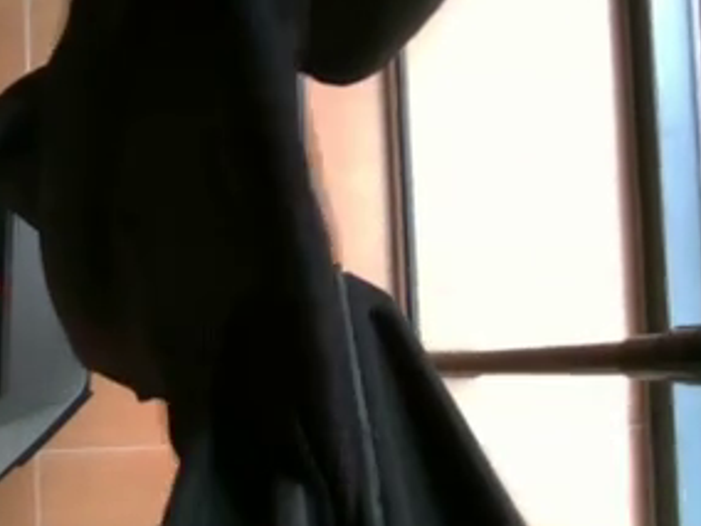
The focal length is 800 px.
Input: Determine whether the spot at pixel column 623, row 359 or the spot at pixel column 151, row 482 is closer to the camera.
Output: The spot at pixel column 623, row 359
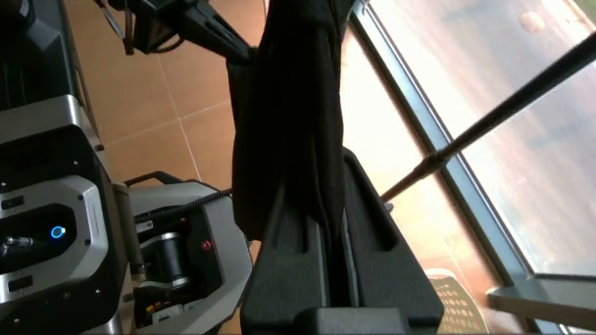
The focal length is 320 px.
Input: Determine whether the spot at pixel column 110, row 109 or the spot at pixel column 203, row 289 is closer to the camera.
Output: The spot at pixel column 203, row 289
